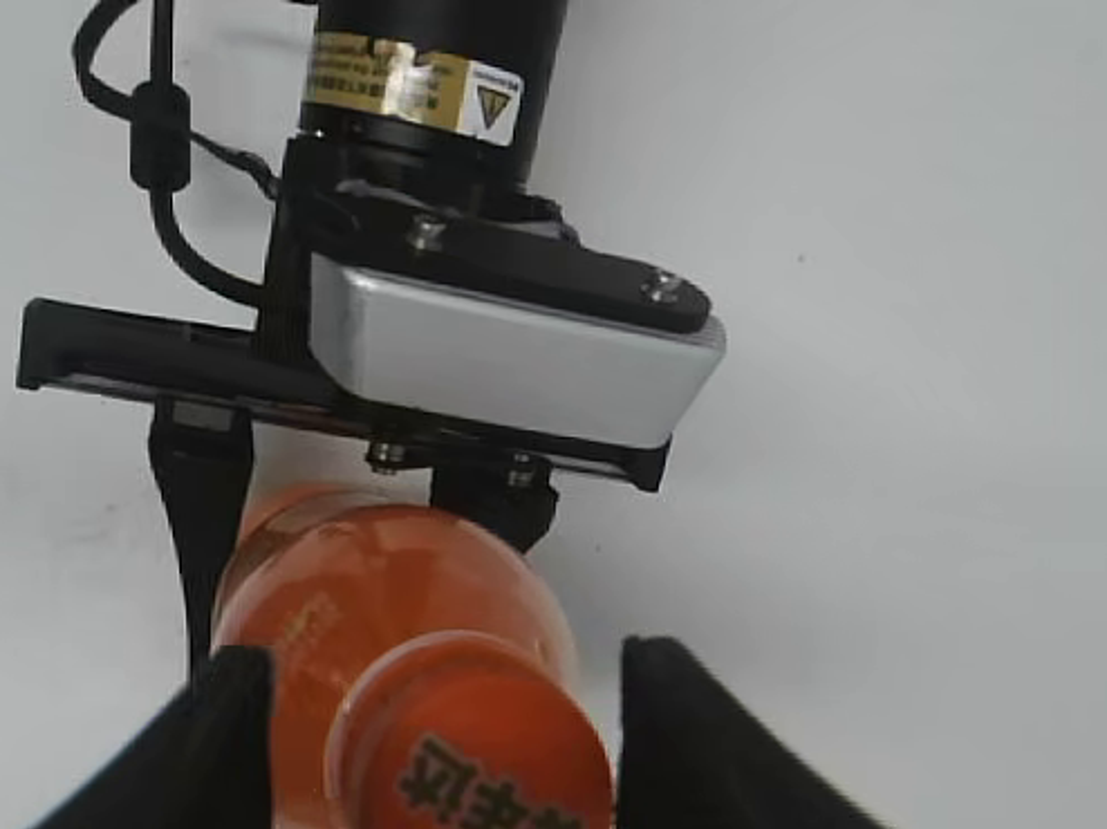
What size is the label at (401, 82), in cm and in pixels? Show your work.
Real span: about 5.8 cm
Edges: (312, 62), (520, 110)
Apparent span = sqrt((520 - 312)^2 + (110 - 62)^2) = 213 px
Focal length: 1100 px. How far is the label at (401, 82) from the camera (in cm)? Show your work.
Depth = focal length * real span / apparent span = 1100 * 5.8 / 213 = 30.0 cm
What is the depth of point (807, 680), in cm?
45.2
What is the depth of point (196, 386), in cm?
31.4
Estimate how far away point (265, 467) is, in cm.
39.0
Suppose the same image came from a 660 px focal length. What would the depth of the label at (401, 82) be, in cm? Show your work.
Depth = focal length * real span / apparent span = 660 * 5.8 / 213 = 18.0 cm
